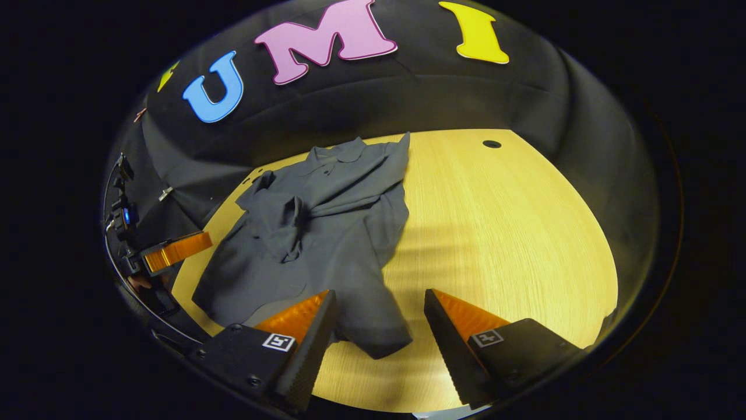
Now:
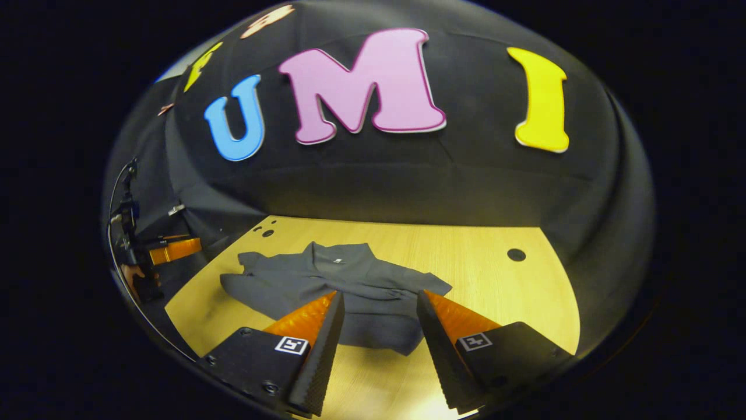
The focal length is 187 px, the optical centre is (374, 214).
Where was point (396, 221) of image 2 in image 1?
[373, 136]
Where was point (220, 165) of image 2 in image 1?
[201, 135]
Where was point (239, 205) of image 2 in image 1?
[224, 167]
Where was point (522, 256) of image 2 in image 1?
[497, 145]
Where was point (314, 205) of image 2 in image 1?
[296, 139]
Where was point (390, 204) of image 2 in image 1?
[365, 120]
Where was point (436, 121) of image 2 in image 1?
[389, 47]
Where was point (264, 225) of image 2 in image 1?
[251, 176]
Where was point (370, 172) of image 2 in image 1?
[342, 94]
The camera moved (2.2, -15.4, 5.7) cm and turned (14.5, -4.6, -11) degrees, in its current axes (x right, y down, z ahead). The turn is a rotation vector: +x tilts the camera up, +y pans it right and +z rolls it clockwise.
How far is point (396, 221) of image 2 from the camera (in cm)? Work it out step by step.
Match in image 1: (373, 136)
Lens distortion: too large to triangulate
Depth ~ 55.8 cm
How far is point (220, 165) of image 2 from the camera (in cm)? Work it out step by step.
Match in image 1: (201, 135)
Lens distortion: too large to triangulate
Depth ~ 55.8 cm
